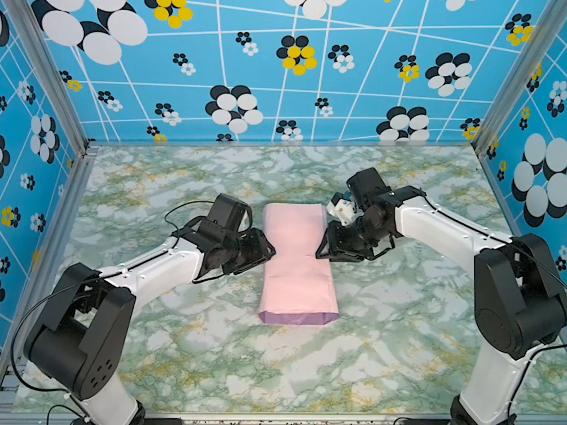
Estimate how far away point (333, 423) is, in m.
0.79
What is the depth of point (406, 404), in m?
0.80
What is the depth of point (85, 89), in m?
1.13
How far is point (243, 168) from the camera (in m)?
1.18
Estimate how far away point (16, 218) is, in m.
0.96
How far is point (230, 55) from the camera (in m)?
1.06
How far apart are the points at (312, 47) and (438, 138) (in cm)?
50.4
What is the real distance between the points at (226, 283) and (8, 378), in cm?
48.0
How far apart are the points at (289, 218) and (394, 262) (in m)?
0.27
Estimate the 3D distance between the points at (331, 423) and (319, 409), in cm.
3.4
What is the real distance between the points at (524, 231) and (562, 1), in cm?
54.6
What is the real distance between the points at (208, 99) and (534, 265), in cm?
87.1
